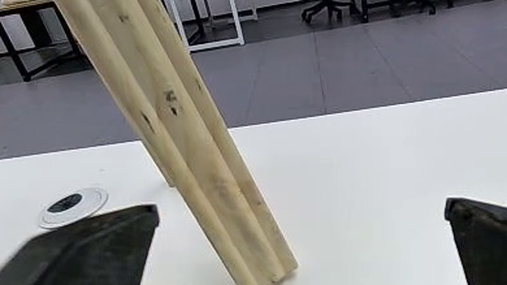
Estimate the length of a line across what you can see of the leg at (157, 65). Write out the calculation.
Actual span ~ 3.6 cm
Opposite edges: (111, 92), (185, 50)
Apparent span = sqrt((185 - 111)**2 + (92 - 50)**2) = 85 px
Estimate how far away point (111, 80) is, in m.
0.165
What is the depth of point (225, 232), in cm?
20.2
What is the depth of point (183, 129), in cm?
18.0
